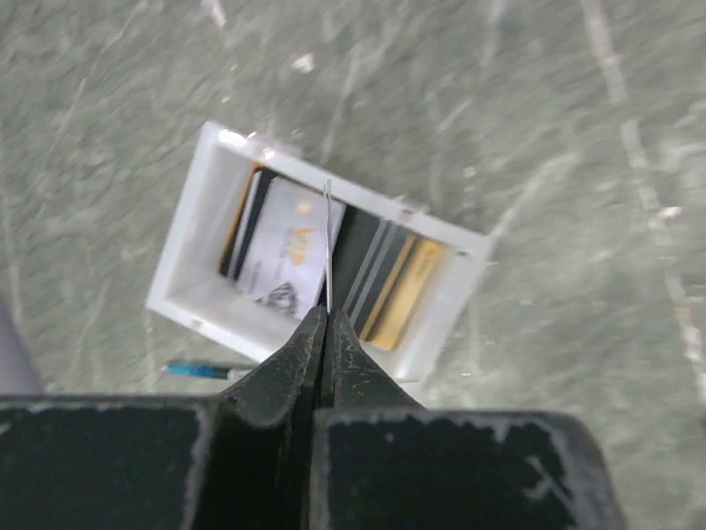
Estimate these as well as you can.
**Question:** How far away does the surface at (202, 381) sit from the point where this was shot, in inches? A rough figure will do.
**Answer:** 15

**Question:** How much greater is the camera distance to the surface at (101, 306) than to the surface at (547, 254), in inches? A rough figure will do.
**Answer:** 3

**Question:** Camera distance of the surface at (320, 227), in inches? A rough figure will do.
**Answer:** 12

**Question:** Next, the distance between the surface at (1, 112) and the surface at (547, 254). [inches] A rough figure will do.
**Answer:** 17

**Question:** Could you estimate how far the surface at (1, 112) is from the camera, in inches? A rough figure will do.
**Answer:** 14

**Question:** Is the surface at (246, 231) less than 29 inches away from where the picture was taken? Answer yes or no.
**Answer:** yes

